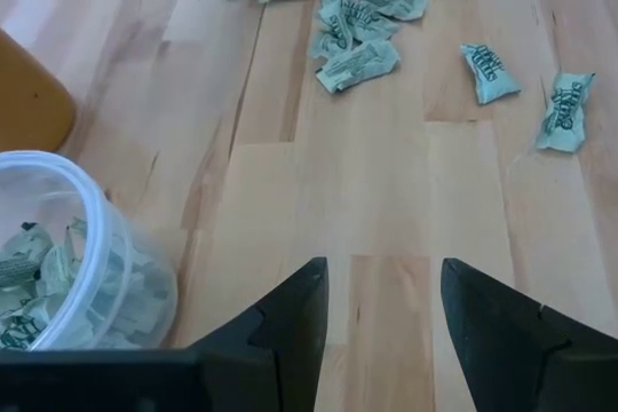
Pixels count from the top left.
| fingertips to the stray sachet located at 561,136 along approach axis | 12.8 centimeters. |
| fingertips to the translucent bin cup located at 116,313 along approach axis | 3.1 centimeters. |
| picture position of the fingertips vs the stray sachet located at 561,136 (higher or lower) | Lower. |
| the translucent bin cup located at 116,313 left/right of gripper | Left. |
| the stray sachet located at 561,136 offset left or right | Right: 11.5 centimeters. |
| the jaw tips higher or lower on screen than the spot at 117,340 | Higher. |
